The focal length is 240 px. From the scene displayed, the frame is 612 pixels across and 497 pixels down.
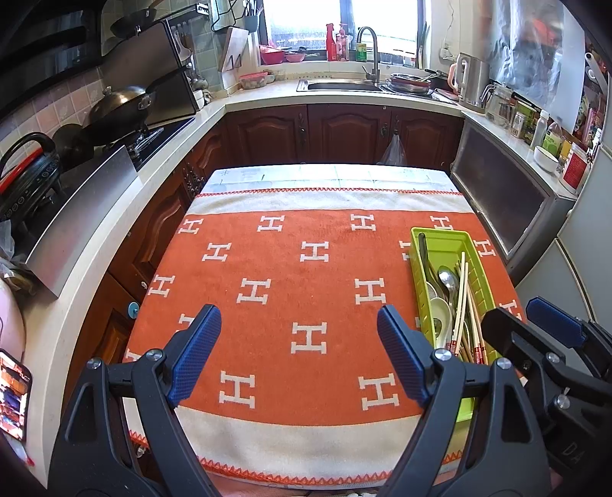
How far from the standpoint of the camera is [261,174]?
58.4cm

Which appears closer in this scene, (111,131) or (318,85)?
(111,131)

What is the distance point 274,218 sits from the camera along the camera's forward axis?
0.458 metres

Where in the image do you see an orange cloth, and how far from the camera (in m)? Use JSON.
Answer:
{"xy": [306, 268], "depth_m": 0.373}

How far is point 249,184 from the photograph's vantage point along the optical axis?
0.559 m

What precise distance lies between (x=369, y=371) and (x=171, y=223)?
0.577 m

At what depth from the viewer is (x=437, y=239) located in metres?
0.359

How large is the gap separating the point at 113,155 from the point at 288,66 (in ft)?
4.000

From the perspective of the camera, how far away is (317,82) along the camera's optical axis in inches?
42.59

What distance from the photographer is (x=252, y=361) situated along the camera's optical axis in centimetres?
27.3

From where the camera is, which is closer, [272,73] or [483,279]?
[483,279]

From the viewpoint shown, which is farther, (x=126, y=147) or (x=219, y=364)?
(x=126, y=147)

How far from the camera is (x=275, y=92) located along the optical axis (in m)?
0.917

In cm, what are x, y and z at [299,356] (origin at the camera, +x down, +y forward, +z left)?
(14.9, 27.6, 0.1)

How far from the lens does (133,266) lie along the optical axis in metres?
0.413

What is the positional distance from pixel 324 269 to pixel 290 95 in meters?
0.794

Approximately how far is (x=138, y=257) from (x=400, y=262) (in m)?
0.530

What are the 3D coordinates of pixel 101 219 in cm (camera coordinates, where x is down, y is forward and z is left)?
(-4.3, 35.2, 40.3)
